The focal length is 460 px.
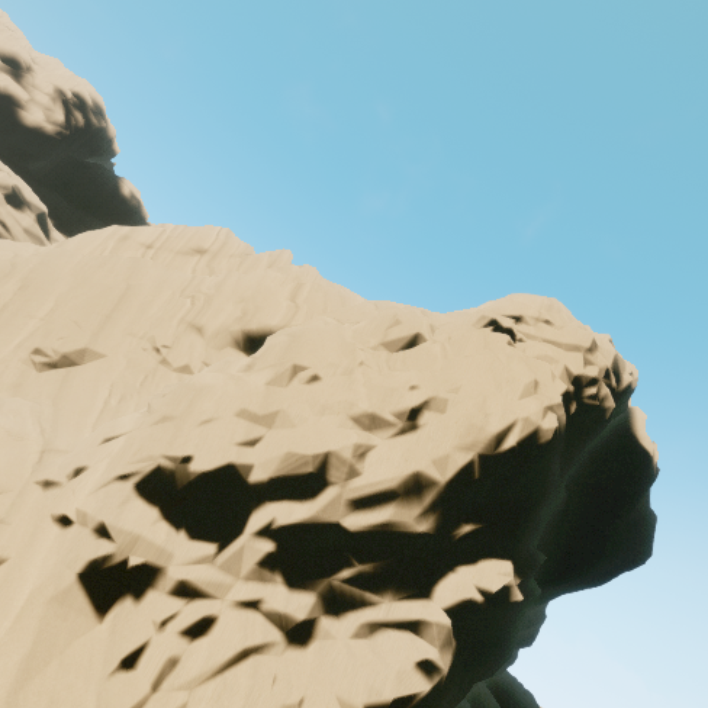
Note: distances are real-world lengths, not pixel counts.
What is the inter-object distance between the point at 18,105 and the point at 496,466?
9085 cm

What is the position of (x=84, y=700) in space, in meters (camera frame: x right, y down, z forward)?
(-5.31, 6.85, 9.85)

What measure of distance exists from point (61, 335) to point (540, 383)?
61.1ft

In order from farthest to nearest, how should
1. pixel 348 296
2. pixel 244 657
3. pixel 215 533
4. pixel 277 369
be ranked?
pixel 348 296, pixel 277 369, pixel 215 533, pixel 244 657

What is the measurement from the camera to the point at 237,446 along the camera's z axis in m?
12.7

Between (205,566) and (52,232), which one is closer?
(205,566)

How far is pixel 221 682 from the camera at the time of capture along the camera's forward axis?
1092cm

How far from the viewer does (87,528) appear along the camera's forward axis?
38.7 feet

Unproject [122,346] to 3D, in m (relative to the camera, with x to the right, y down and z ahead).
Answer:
(-9.99, -0.38, 20.76)

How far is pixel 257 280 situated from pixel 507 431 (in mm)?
16139

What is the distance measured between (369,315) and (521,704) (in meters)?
36.3

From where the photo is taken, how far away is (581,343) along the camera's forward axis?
16805 millimetres

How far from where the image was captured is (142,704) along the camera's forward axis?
34.7 ft

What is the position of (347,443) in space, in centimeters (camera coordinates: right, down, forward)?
(-14, 233, 1235)

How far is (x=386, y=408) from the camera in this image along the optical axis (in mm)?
13095

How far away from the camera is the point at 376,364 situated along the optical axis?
14690 mm

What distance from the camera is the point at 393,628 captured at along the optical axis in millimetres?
11665

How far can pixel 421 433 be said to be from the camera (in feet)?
42.1

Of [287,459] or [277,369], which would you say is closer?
[287,459]

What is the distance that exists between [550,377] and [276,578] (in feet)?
32.9

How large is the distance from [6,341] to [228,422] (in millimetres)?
11440

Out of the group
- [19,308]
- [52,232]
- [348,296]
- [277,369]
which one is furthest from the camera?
[52,232]
